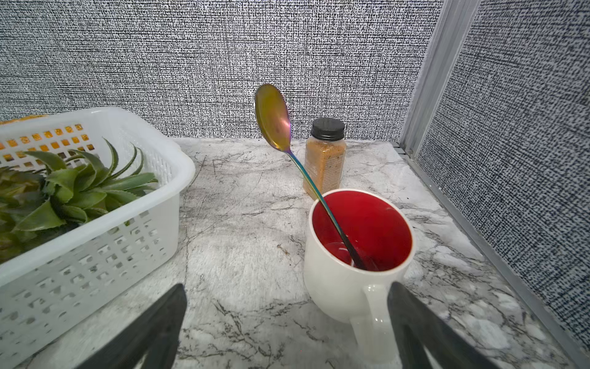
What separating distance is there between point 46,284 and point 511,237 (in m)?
0.485

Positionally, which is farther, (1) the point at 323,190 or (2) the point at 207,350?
(1) the point at 323,190

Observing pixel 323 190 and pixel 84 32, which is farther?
pixel 84 32

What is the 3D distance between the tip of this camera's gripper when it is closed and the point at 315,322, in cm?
11.9

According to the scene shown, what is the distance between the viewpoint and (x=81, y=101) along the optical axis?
0.476 m

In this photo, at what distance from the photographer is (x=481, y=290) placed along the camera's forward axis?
0.212 meters

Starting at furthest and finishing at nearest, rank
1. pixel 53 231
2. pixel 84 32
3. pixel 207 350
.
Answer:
pixel 84 32 > pixel 53 231 > pixel 207 350

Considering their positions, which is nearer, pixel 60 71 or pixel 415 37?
pixel 415 37

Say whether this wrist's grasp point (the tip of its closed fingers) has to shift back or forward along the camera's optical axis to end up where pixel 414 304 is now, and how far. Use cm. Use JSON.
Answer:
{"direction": "back", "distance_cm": 1.8}

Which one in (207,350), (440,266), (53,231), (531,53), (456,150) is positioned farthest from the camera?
(456,150)

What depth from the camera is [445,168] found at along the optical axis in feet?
1.288

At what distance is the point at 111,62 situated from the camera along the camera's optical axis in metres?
0.437

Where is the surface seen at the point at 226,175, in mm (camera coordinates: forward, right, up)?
(363, -108, 7)

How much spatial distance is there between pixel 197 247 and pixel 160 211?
8.3 cm

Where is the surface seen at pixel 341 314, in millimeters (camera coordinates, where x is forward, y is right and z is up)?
(174, 45, -107)

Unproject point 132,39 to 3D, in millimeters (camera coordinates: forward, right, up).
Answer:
(416, -313, 262)

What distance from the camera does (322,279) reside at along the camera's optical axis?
16.4cm

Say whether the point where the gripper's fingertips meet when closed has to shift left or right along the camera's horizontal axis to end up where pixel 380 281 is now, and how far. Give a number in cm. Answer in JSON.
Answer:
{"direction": "right", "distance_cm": 6.4}

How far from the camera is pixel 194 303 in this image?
0.657 feet

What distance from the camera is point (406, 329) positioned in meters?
0.083

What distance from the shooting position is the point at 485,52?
318 millimetres

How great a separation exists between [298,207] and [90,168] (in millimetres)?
243

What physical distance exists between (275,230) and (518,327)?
0.813 feet

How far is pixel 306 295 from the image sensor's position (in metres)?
0.207

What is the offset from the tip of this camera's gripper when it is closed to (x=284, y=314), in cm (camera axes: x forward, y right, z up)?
(9.8, -0.4, -6.8)

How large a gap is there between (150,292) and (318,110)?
41.6 cm

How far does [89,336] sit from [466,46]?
1.989ft
